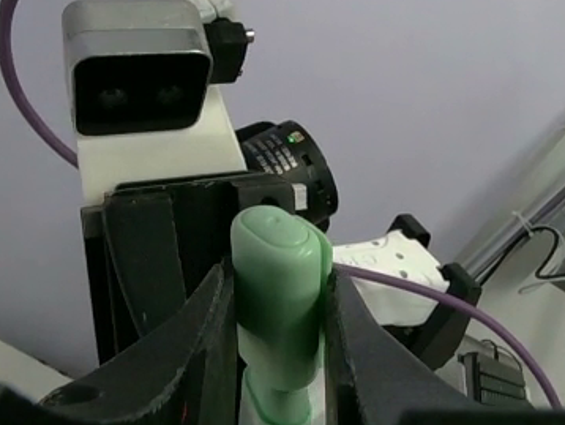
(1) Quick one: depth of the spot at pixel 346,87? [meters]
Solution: 0.762
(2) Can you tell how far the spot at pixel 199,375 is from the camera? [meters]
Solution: 0.091
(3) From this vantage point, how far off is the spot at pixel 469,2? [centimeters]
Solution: 75.1
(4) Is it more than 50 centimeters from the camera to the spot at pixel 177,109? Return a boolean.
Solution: False
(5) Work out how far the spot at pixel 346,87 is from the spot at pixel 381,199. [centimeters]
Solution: 16.6
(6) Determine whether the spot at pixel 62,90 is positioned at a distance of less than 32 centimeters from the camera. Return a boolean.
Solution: False
